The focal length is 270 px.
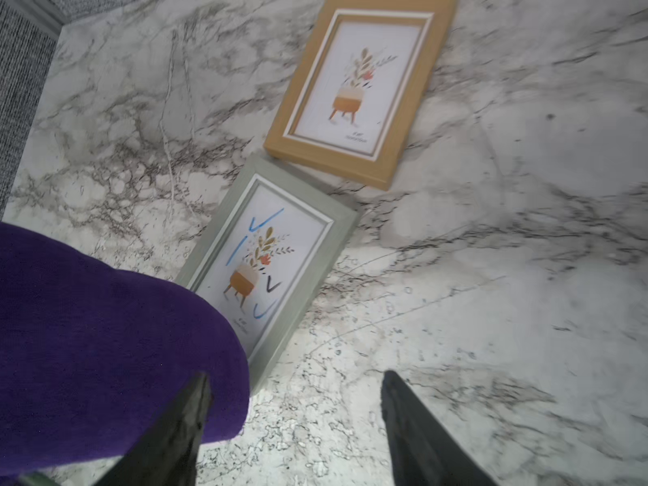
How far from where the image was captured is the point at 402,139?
264mm

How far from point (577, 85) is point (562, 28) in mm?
56

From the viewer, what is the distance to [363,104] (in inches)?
11.37

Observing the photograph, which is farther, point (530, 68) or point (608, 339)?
point (530, 68)

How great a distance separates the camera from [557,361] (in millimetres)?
221

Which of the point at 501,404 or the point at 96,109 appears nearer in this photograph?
the point at 501,404

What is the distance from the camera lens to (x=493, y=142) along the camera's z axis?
0.260m

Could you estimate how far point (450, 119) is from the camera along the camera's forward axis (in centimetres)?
27.2

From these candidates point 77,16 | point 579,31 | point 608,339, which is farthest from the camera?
point 77,16

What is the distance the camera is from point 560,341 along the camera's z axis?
223 millimetres

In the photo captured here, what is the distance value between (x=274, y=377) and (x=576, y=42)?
39.3 centimetres

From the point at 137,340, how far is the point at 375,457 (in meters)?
0.208

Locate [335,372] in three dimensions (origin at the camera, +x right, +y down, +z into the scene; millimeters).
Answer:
(9, 110, 253)

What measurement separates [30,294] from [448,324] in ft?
0.883

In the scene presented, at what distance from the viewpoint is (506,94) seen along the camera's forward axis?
0.872 feet

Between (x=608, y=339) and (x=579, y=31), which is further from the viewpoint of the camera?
(x=579, y=31)

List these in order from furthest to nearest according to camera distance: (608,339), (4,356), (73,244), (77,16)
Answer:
(77,16) > (73,244) > (608,339) > (4,356)

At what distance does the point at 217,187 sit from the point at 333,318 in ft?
0.679

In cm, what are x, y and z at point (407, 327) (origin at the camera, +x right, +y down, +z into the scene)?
(7.1, 6.8, 24.7)

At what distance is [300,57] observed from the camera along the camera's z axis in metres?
0.333

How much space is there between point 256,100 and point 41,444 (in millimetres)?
345

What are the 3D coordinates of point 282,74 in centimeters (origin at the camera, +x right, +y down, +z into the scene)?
(-5.3, -19.8, 33.6)

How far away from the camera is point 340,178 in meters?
0.289
